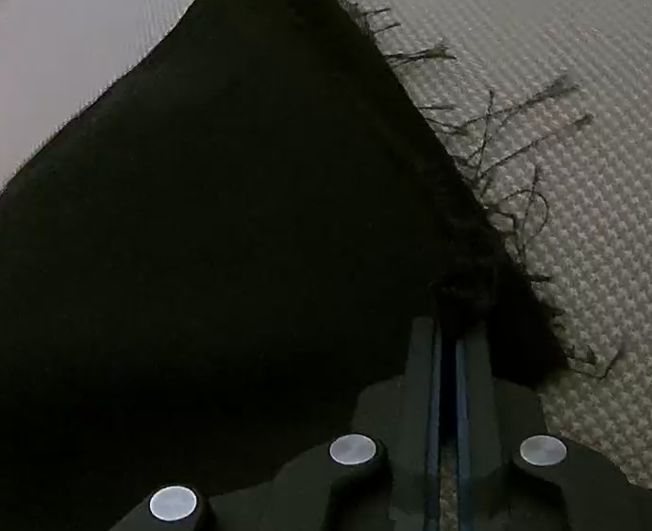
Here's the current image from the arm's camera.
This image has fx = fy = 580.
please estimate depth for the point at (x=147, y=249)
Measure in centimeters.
17.4 centimeters

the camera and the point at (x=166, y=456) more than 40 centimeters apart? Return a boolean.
false

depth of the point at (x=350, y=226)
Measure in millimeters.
149 millimeters

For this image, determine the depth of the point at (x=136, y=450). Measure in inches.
6.3 inches

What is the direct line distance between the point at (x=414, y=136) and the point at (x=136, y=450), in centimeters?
12.2 centimeters

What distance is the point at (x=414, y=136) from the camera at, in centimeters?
15.4 centimeters

